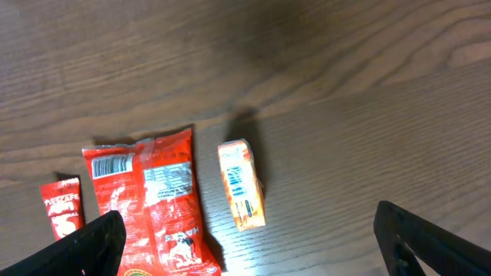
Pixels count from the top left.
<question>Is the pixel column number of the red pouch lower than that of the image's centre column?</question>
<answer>Yes</answer>
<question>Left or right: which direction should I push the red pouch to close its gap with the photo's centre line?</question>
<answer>Right</answer>
